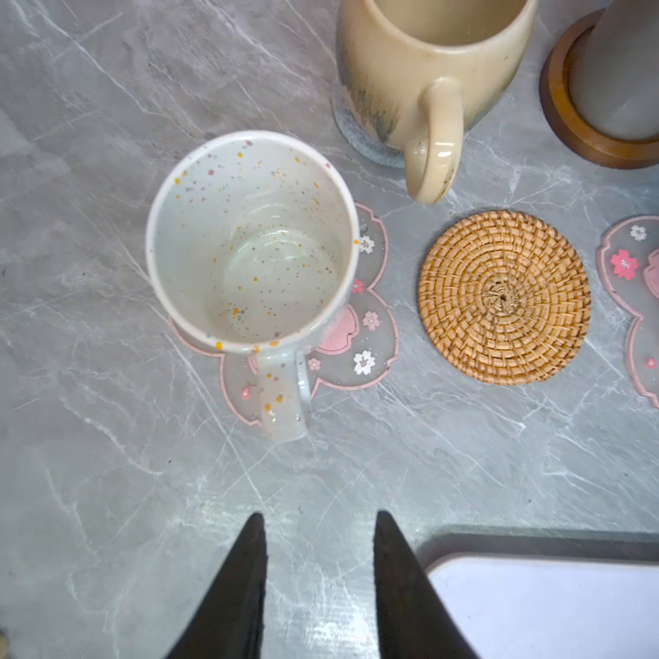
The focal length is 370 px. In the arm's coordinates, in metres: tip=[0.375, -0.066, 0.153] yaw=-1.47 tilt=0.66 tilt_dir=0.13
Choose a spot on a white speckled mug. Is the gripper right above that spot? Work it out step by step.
White speckled mug: pixel (251, 246)
Where the gripper would land: (327, 453)
Gap right in the image ≈ -0.050 m
Gap up in the image ≈ 0.126 m
Image right, in the arm's axes = (cos(yaw), sin(yaw)) = (cos(-1.47), sin(-1.47)) = (0.101, -0.995)
Image up, in the arm's axes = (-sin(yaw), cos(yaw)) = (0.995, 0.101)
Move = gap right × image right + gap up × image up = -0.050 × (0.101, -0.995) + 0.126 × (0.995, 0.101) = (0.120, 0.062) m
Goal = tip + move = (0.375, -0.066) + (0.120, 0.062) = (0.495, -0.004) m
Distance to move = √(0.120² + 0.062²) = 0.135 m
Lined up (within 0.02 m)? 0.135 ≥ 0.02, so no
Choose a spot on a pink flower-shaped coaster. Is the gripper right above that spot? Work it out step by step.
Pink flower-shaped coaster: pixel (368, 348)
Where the gripper would land: (327, 453)
Gap right in the image ≈ 0.027 m
Gap up in the image ≈ 0.063 m
Image right, in the arm's axes = (cos(yaw), sin(yaw)) = (cos(-1.47), sin(-1.47)) = (0.101, -0.995)
Image up, in the arm's axes = (-sin(yaw), cos(yaw)) = (0.995, 0.101)
Move = gap right × image right + gap up × image up = 0.027 × (0.101, -0.995) + 0.063 × (0.995, 0.101) = (0.065, -0.021) m
Goal = tip + move = (0.375, -0.066) + (0.065, -0.021) = (0.440, -0.087) m
Distance to move = √(0.065² + (-0.021)²) = 0.068 m
Lined up (within 0.02 m)? 0.068 ≥ 0.02, so no
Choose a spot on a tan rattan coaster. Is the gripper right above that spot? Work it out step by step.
Tan rattan coaster: pixel (503, 297)
Where the gripper would land: (327, 453)
Gap right in the image ≈ 0.115 m
Gap up in the image ≈ 0.092 m
Image right, in the arm's axes = (cos(yaw), sin(yaw)) = (cos(-1.47), sin(-1.47)) = (0.101, -0.995)
Image up, in the arm's axes = (-sin(yaw), cos(yaw)) = (0.995, 0.101)
Move = gap right × image right + gap up × image up = 0.115 × (0.101, -0.995) + 0.092 × (0.995, 0.101) = (0.103, -0.105) m
Goal = tip + move = (0.375, -0.066) + (0.103, -0.105) = (0.478, -0.171) m
Distance to move = √(0.103² + (-0.105)²) = 0.147 m
Lined up (within 0.02 m)? 0.147 ≥ 0.02, so no
